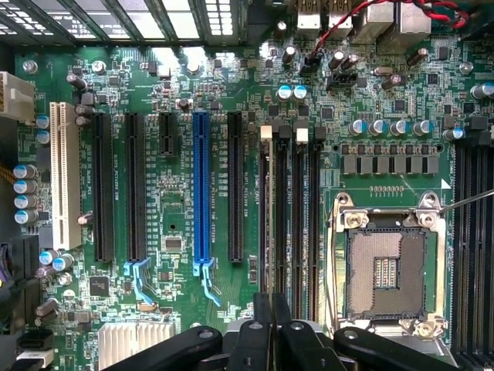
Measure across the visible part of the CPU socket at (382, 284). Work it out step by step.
True span ~ 7.9 cm
Opposite edges: (382, 207), (383, 330)
Span in the image = sqrt((383 - 382)**2 + (330 - 207)**2) = 123 px
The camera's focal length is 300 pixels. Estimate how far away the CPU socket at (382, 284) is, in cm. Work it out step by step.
Distance = focal length * true span / span in the image = 300 * 7.9 / 123 = 19.3 cm
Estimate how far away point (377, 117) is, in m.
0.191
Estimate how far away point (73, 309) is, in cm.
19.2
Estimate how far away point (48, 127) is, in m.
0.182
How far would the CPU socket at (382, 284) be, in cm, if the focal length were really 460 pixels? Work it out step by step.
Distance = focal length * true span / span in the image = 460 * 7.9 / 123 = 29.5 cm
